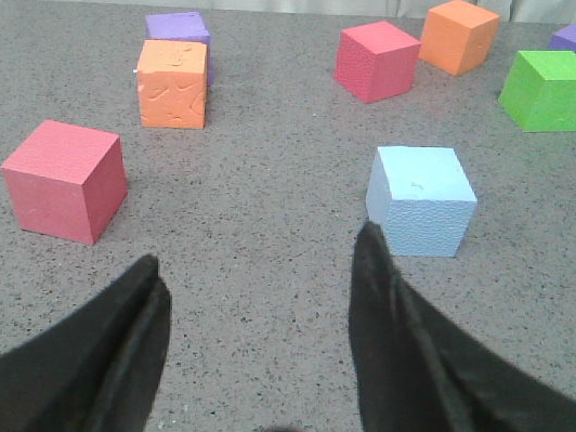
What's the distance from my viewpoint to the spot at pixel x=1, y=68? 557 mm
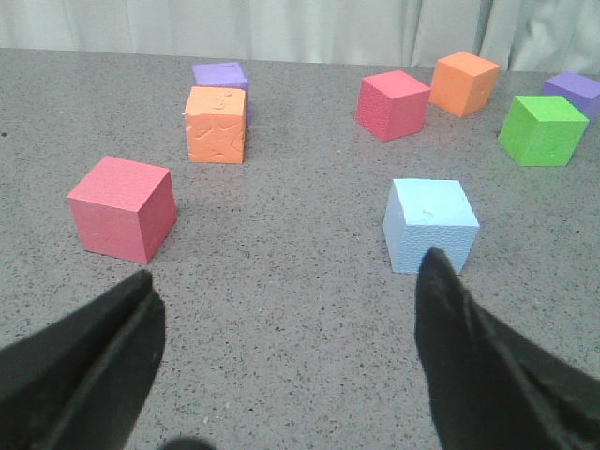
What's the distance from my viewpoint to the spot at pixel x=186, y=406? 303 mm
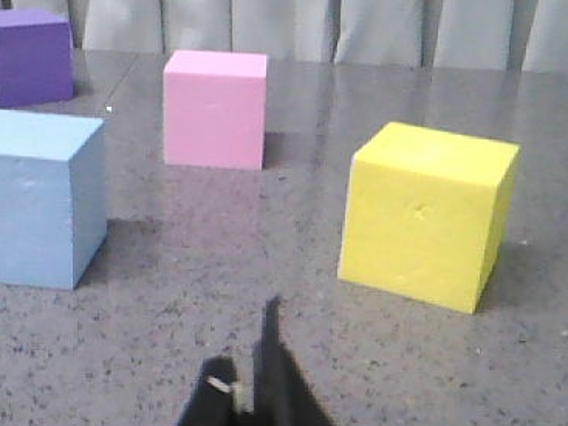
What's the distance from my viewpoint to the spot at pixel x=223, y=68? 466 mm
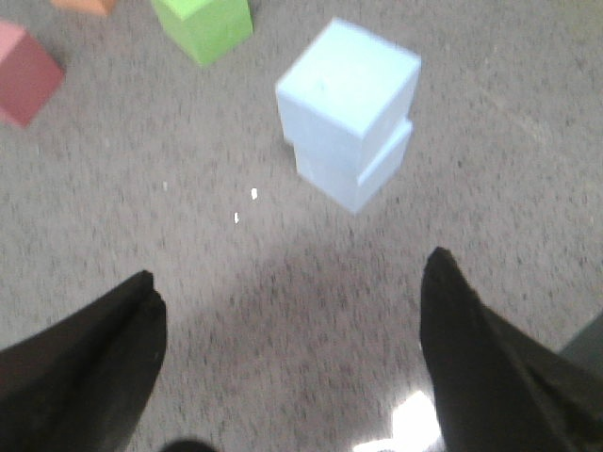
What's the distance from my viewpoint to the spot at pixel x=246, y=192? 362 mm
